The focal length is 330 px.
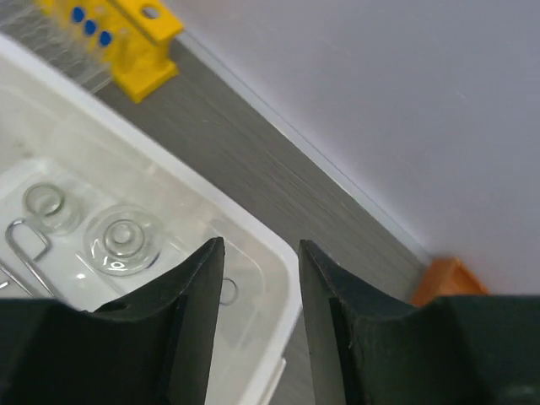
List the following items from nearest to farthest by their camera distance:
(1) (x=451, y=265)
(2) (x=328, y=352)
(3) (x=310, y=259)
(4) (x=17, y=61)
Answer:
(2) (x=328, y=352), (3) (x=310, y=259), (4) (x=17, y=61), (1) (x=451, y=265)

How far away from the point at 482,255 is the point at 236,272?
1.296 ft

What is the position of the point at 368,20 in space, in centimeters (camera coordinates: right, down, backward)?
(10.7, -19.3, -34.1)

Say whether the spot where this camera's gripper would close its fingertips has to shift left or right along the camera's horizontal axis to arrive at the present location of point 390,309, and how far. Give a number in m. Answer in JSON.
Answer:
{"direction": "right", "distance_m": 0.018}

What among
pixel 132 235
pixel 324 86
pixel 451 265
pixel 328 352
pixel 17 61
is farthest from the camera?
pixel 451 265

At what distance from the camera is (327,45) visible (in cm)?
38.9

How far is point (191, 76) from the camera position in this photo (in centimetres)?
47.6

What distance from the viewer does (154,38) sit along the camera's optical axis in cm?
37.7

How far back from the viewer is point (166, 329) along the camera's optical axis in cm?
6.4

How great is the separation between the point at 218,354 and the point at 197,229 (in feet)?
0.39

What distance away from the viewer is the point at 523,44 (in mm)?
283

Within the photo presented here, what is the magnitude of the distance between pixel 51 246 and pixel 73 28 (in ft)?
0.81

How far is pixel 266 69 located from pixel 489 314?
0.48 m

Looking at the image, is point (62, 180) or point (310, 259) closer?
point (310, 259)

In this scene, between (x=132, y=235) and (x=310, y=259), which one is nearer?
(x=310, y=259)

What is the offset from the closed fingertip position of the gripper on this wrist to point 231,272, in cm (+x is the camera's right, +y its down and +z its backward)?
(-3.3, 5.1, -20.0)

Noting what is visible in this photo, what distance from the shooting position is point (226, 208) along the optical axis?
10.25 inches

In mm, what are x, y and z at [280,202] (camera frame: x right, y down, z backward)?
(22, -5, -481)

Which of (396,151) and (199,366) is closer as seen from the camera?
(199,366)

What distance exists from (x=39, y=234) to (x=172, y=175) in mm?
216

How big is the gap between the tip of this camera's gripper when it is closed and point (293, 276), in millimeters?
126

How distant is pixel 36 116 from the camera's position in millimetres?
285

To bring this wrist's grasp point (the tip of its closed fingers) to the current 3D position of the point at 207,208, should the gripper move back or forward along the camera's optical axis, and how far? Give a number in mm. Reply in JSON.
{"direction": "forward", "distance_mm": 120}

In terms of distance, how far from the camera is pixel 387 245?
53.3 centimetres

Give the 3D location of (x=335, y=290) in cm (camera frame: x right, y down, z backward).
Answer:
(1.8, 2.2, -8.5)

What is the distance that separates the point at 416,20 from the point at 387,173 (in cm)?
22.0

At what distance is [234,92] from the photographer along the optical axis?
0.50 metres
